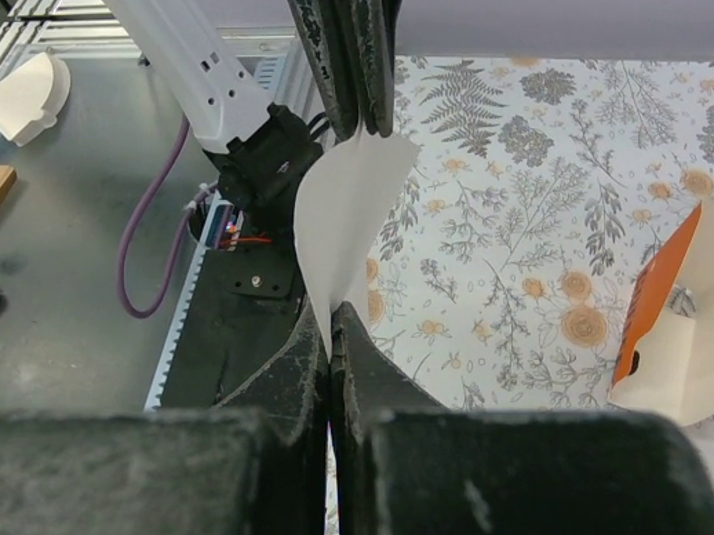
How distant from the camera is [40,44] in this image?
784 mm

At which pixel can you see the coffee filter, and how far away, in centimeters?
(348, 206), 14.9 centimeters

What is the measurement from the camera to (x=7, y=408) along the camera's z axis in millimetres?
516

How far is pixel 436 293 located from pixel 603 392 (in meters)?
0.17

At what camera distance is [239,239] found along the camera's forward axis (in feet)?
1.87

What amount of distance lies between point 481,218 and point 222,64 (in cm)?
29.7

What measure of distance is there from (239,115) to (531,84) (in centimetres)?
37.7

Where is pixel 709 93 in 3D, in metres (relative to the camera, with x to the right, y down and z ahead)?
(0.392, -0.194, 0.604)

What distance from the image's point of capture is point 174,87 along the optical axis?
416mm

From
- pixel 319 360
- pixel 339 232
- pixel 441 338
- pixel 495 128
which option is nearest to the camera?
pixel 319 360

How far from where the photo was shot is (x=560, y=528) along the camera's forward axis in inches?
1.21

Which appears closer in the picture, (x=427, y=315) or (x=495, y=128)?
(x=427, y=315)

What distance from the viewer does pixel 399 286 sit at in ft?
1.76

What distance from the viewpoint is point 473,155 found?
60.1 centimetres

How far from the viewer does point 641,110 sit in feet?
1.98

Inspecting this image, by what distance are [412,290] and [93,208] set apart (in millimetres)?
389

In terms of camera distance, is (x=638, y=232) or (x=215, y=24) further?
(x=215, y=24)

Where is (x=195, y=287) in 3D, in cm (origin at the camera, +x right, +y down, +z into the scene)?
(-16.8, 2.1, 55.5)
